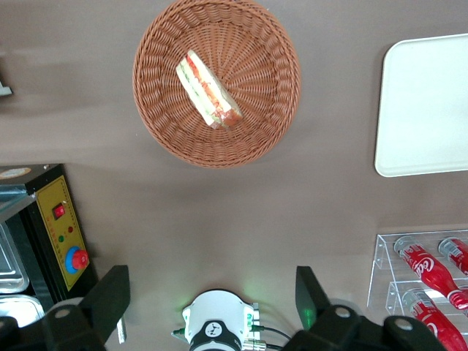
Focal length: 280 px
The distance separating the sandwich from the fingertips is 32.1cm.
